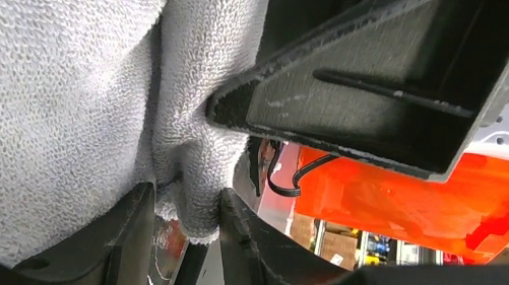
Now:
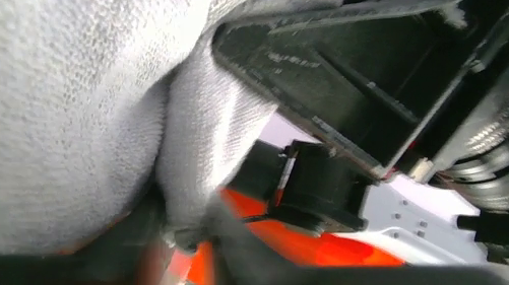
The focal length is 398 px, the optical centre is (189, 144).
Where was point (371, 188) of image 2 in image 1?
hidden
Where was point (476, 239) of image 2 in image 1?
out of view
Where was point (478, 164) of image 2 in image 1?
out of view
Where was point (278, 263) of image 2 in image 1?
on the gripper
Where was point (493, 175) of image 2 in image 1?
out of view
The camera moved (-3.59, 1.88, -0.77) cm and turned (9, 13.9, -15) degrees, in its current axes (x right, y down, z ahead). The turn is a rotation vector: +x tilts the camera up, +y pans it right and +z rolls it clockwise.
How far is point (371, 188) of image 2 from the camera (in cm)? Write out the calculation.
Same point in image 1: hidden, so can't triangulate
Depth by eye ≈ 39.5 cm
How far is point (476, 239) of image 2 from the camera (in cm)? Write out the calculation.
Same point in image 1: out of view, so can't triangulate
Depth by eye ≈ 23.6 cm
